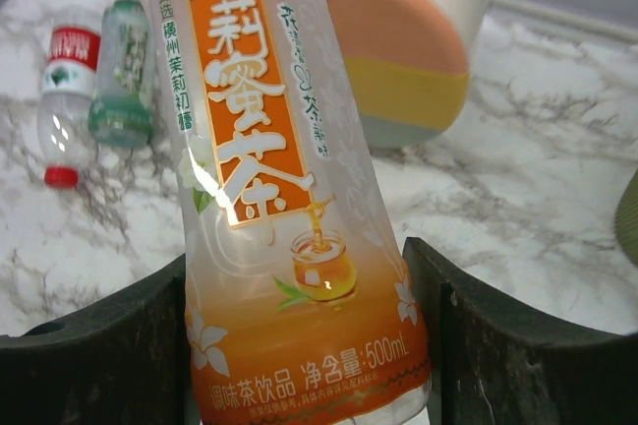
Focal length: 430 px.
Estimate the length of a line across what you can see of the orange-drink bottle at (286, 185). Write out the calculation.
Real size ~ 4.8 cm
Opposite edges: (181, 200), (373, 173)
Apparent size = sqrt((373 - 181)**2 + (200 - 173)**2) = 194 px
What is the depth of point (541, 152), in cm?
45.8
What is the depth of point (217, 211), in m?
0.096
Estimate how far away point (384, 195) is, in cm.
46.1
